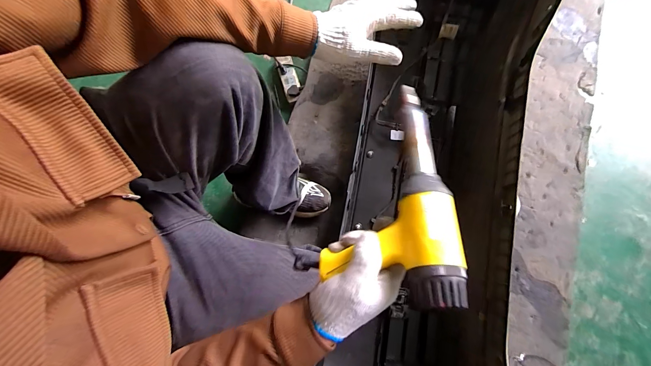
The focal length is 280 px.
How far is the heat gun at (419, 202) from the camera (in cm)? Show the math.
Edge pixels: (412, 88), (414, 304)
Physical size ≈ 27.8 cm
Apparent size = √((414 - 412)² + (304 - 88)²) = 216 px
Distance from the camera = focal length × physical size / apparent size = 280 × 27.8 / 216 = 36.0 cm
